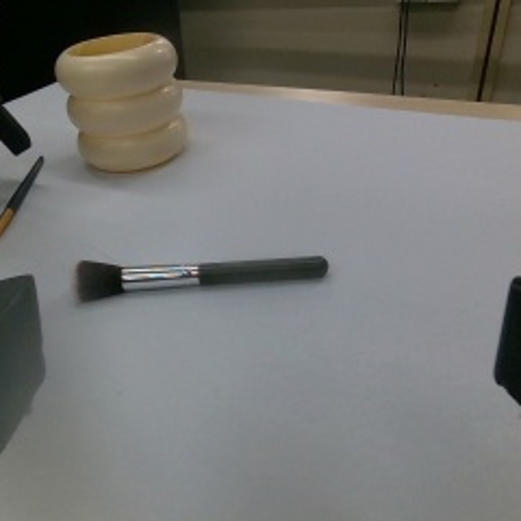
Side to side, the width of the holder is about 10cm.
distance from the brush seen at (x=200, y=270) to the holder seen at (x=124, y=103) is roughly 18cm
The camera's distance to the holder comes out to 38cm.
